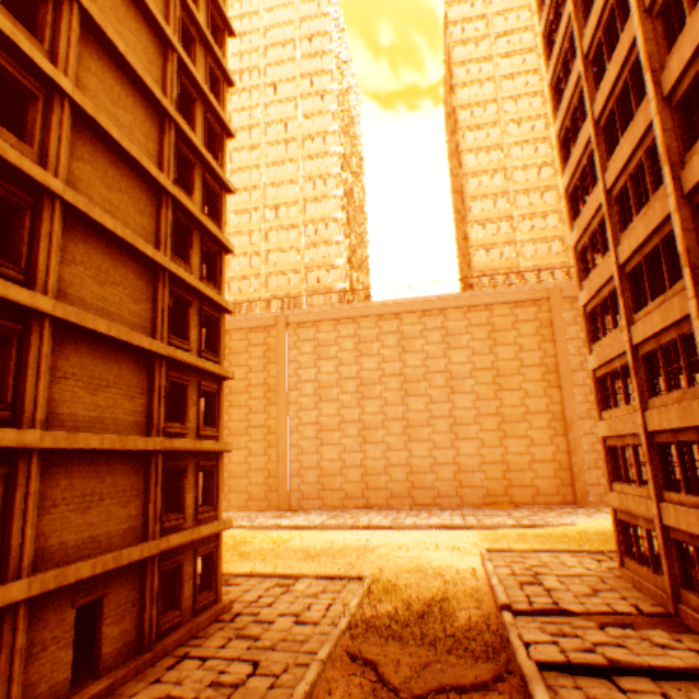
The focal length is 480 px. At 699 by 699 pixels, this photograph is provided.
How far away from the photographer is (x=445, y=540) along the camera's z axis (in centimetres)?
2771

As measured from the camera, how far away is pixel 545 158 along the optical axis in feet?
183

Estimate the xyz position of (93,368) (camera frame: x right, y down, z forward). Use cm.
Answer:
(-706, 53, 1296)

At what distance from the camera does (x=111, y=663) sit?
1263 centimetres

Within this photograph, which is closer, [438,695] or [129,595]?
[438,695]

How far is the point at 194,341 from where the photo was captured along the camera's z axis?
18743 mm

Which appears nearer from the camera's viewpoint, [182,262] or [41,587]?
[41,587]

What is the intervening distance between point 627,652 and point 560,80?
25.4 metres

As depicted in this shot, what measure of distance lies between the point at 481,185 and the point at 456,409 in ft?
93.3

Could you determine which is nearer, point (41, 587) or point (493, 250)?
point (41, 587)

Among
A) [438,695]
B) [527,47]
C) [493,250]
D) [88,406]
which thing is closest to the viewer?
[438,695]

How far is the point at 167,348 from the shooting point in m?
16.0

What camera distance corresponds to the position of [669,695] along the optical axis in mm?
10536

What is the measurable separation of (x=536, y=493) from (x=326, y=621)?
28.0 m

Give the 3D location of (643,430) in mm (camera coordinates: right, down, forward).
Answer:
(10055, 2803, 17070)

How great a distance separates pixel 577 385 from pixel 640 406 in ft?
84.5

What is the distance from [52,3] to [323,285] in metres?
45.2

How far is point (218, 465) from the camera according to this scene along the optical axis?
1977 centimetres

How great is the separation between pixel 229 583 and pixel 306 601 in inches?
200

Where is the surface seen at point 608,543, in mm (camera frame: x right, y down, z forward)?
(14177, 10716, 27132)

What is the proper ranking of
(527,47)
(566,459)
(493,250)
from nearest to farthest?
(566,459), (493,250), (527,47)

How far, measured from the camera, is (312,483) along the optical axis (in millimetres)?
43661

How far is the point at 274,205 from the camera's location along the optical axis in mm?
60971
